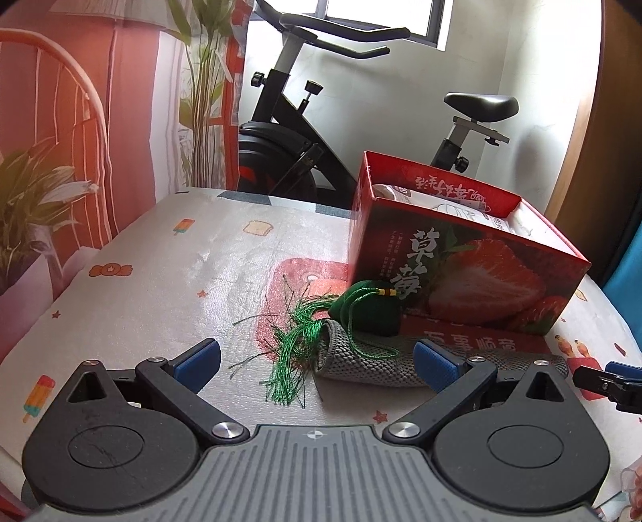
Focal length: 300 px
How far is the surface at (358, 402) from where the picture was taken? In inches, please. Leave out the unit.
9.4

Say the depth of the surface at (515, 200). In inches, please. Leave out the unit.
17.7

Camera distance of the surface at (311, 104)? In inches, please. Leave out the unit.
42.1

